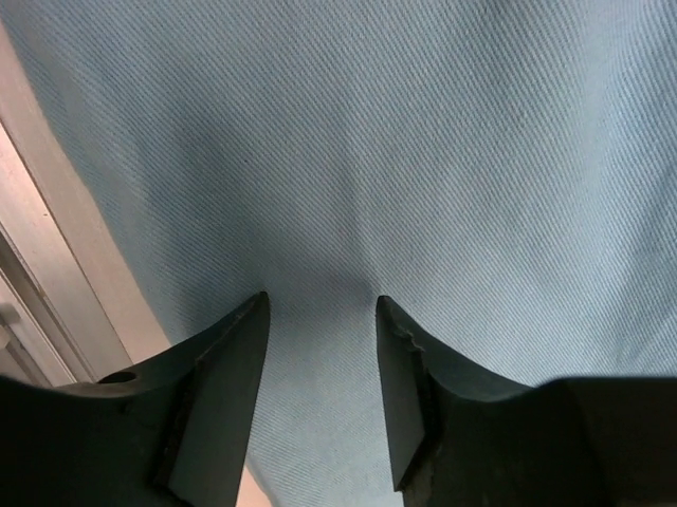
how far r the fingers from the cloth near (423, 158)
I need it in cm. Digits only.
6.2
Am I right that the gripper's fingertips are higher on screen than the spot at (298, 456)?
yes
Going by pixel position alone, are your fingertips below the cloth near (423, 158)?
yes
